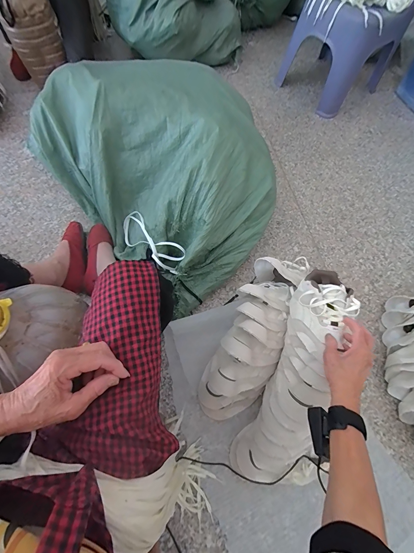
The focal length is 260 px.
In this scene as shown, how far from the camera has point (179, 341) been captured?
27.50 inches

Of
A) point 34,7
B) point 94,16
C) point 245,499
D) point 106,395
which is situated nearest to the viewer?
point 106,395

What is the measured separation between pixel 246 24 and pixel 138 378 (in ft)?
6.024

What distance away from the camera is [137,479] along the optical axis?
326 millimetres

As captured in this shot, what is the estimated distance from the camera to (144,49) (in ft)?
3.576

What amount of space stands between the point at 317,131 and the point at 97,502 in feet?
4.521

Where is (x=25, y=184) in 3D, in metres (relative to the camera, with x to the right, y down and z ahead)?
(-0.652, -0.330, 0.918)

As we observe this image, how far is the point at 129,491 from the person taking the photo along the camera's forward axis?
0.313 m

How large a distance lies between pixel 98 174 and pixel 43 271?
0.974ft

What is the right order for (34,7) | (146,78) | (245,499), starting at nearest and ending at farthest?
(245,499) → (146,78) → (34,7)

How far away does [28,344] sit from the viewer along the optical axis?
0.387 metres

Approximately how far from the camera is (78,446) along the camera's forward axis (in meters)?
0.324

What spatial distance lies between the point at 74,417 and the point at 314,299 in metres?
0.476

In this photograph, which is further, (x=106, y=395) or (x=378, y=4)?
(x=378, y=4)

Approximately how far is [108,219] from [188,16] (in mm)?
910

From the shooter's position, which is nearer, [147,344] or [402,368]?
[147,344]

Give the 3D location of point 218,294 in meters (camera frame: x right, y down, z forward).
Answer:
(0.035, 0.057, 0.804)

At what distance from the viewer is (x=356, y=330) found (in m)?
0.470

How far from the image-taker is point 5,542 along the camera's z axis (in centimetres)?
18.7

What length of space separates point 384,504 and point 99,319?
0.788m

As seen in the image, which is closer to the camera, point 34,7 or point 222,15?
point 34,7

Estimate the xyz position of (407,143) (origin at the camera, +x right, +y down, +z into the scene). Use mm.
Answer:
(878, -580, 1120)

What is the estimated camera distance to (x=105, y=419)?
32.3 cm
